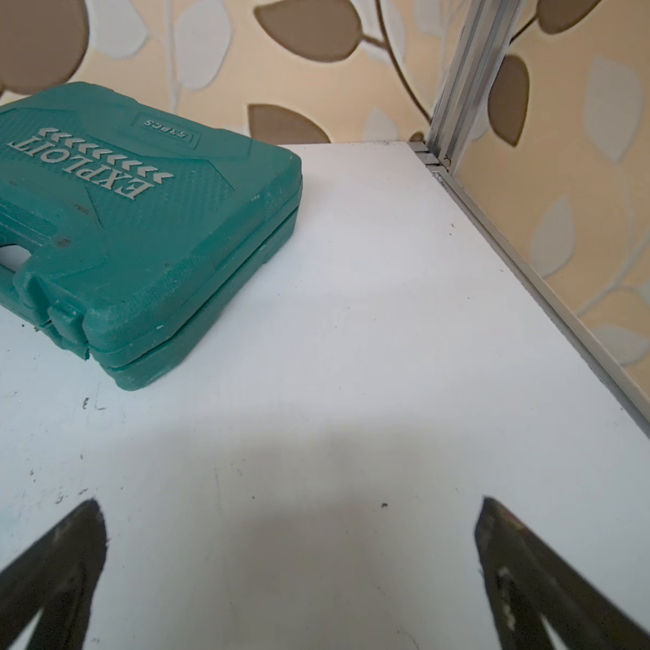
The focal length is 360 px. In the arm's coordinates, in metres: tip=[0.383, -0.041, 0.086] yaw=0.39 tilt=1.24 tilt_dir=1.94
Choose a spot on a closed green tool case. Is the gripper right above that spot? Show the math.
Closed green tool case: pixel (76, 226)
Spot straight below the gripper: (277, 590)
Offset right in the image ≈ -0.113 m
Offset up in the image ≈ 0.140 m
Image right, in the arm's axes = (cos(yaw), sin(yaw)) = (cos(0.39), sin(0.39)) = (0.925, 0.380)
Image up, in the arm's axes = (-sin(yaw), cos(yaw)) = (-0.380, 0.925)
Move = offset right * image right + offset up * image up = -0.113 * (0.925, 0.380) + 0.140 * (-0.380, 0.925) = (-0.158, 0.087) m
Goal = tip + move = (0.383, -0.041) + (-0.158, 0.087) = (0.225, 0.046) m
Length of the move = sqrt((-0.158)^2 + 0.087^2) = 0.180 m
Lined up (within 0.02 m)? 0.180 >= 0.02, so no
